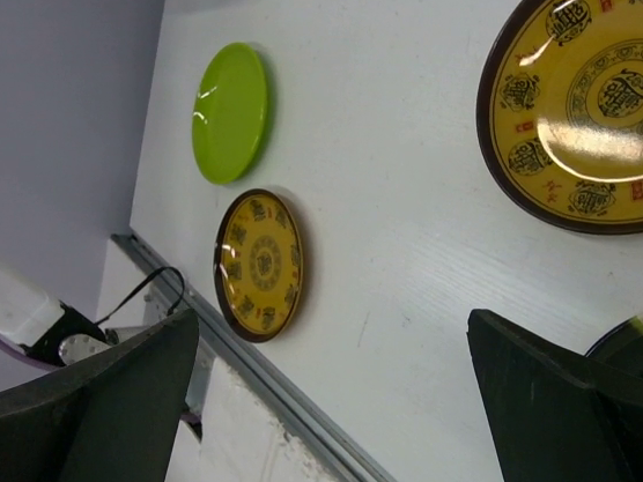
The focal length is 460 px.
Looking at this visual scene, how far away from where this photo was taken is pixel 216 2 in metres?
0.551

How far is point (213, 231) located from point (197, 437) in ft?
0.819

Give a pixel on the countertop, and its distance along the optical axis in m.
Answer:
[400,237], 0.333 m

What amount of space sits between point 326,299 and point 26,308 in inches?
11.95

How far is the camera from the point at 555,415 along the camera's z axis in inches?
3.47

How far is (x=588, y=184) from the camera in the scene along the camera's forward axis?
237 mm

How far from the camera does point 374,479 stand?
34.3 centimetres

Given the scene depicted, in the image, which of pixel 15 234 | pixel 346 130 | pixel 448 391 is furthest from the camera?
pixel 15 234

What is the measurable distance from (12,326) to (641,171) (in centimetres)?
52.3

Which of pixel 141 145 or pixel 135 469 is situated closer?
pixel 135 469

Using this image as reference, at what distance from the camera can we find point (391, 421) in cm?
33.3

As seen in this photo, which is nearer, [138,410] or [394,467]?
[138,410]

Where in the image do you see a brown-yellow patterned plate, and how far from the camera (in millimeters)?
(597, 98), 236 millimeters

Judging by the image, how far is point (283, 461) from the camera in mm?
416

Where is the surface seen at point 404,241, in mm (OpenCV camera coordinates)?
(60, 0, 331)

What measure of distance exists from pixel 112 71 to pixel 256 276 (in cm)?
43.8

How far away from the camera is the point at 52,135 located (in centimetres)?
67.8

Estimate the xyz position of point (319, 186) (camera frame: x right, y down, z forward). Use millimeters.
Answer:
(-1, -48, 402)

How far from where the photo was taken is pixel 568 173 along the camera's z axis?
24.5 centimetres
